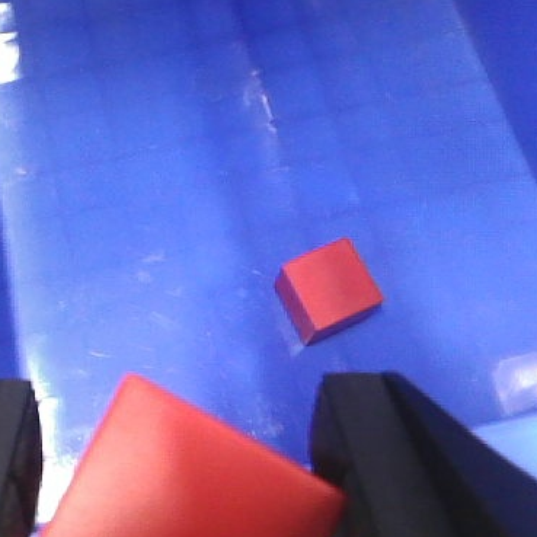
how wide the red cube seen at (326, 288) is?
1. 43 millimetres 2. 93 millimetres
1. 43 millimetres
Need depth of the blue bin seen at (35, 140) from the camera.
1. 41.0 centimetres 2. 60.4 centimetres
1. 41.0 centimetres
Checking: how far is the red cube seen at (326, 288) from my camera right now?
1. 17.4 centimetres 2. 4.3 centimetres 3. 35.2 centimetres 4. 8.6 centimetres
3. 35.2 centimetres
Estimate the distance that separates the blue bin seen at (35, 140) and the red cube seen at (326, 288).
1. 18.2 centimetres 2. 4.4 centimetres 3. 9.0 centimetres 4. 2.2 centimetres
1. 18.2 centimetres
